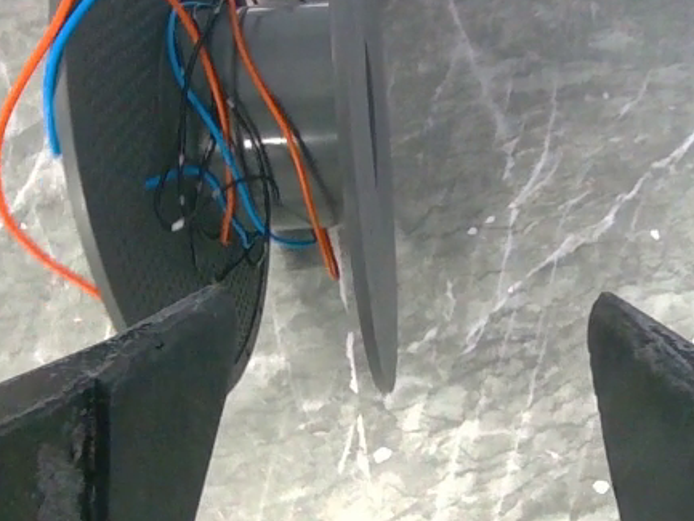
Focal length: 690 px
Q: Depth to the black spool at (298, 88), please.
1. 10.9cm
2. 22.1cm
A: 2.
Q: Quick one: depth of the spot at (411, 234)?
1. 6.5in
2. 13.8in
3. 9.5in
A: 2.
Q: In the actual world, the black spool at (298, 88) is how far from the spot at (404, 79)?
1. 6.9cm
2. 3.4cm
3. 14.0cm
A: 3.
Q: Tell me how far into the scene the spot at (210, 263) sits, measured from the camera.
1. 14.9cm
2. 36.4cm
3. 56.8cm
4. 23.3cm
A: 4.
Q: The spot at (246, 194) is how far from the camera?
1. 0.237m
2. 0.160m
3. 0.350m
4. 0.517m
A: 1.
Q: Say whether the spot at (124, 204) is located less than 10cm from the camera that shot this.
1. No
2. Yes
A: 1.
